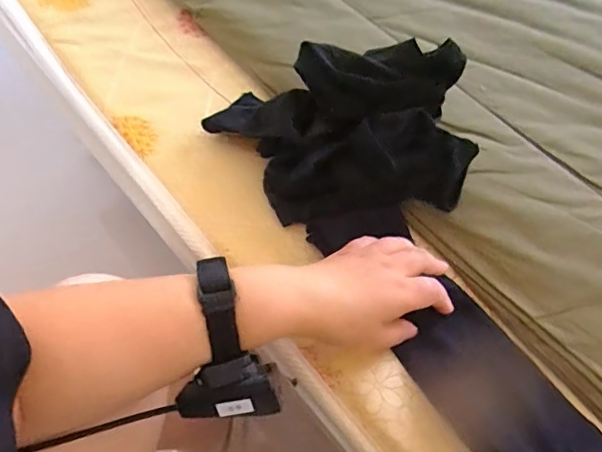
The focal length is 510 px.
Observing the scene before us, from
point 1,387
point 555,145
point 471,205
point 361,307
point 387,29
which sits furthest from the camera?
point 387,29

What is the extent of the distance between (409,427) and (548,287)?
176mm

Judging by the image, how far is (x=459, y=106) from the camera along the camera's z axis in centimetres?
53.7

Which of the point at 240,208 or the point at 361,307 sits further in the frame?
the point at 240,208

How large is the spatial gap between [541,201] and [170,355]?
363mm

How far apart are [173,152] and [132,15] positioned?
24.0cm

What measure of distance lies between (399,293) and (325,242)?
0.372 ft

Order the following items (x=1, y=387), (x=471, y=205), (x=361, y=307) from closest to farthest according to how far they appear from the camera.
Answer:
1. (x=1, y=387)
2. (x=361, y=307)
3. (x=471, y=205)

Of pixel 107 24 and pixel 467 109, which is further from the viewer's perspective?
pixel 107 24

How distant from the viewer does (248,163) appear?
52.2 cm

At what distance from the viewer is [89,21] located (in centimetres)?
64.7

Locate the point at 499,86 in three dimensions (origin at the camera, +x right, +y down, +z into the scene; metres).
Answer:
(0.217, -0.153, 0.559)

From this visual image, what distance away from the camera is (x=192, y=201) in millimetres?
511

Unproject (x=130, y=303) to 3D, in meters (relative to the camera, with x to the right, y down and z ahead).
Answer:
(-0.113, 0.051, 0.335)

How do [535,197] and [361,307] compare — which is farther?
[535,197]

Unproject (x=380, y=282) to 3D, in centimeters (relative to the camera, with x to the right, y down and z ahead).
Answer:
(6.1, 4.3, 39.1)

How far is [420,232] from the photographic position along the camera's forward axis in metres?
0.48

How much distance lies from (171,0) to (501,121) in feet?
1.42

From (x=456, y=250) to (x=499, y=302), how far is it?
0.06m

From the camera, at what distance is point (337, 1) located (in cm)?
62.8

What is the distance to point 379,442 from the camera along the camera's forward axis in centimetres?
40.8

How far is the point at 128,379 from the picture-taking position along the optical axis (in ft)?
1.11

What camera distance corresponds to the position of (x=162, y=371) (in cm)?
34.6
